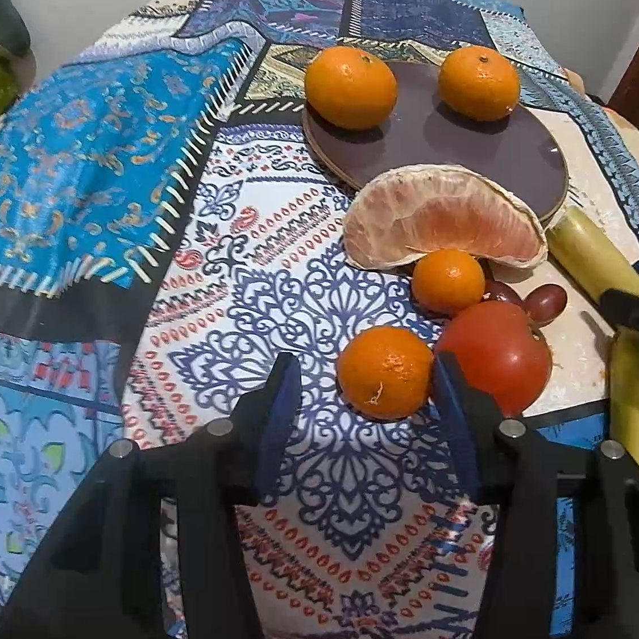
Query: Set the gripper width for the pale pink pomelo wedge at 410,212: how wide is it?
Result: My estimate is 3.9 cm.
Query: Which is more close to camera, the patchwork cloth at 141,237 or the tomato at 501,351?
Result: The tomato, by the look of it.
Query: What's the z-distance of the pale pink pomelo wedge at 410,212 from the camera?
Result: 15.6 cm, roughly.
